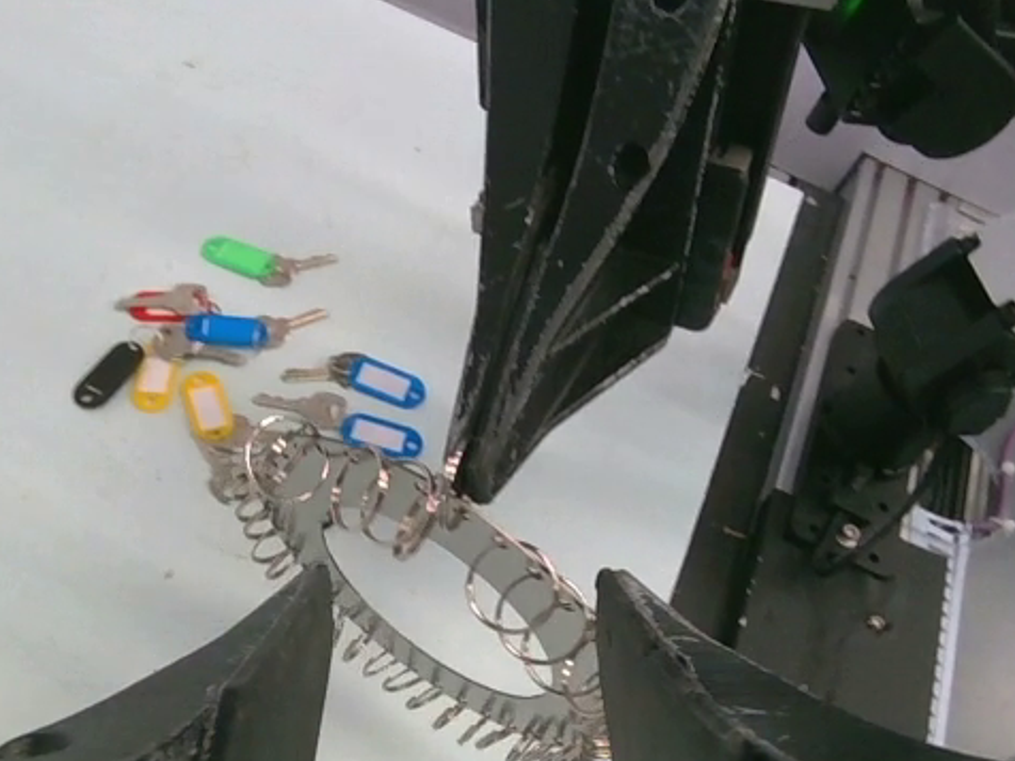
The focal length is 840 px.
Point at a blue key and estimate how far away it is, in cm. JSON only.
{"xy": [365, 431], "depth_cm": 48.4}
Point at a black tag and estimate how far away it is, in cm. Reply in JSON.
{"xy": [124, 359], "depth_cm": 47.1}
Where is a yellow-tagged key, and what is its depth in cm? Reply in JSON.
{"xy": [203, 395], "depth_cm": 47.4}
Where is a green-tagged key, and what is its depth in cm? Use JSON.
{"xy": [229, 252], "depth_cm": 52.7}
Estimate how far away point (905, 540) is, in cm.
51.7
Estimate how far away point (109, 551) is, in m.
0.423
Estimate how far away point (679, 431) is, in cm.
53.2
